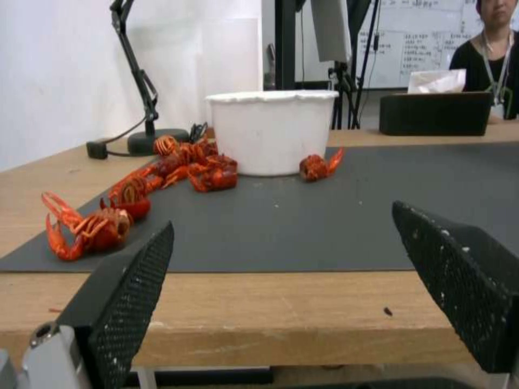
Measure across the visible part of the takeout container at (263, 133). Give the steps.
Physical size ≈ 17.9 cm
Opposite edges: (215, 135), (328, 131)
Size in pixels = sqrt((328 - 215)^2 + (135 - 131)^2) = 113 px
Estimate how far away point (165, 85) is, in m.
0.754
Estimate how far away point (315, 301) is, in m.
0.178
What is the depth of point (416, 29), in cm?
229.5
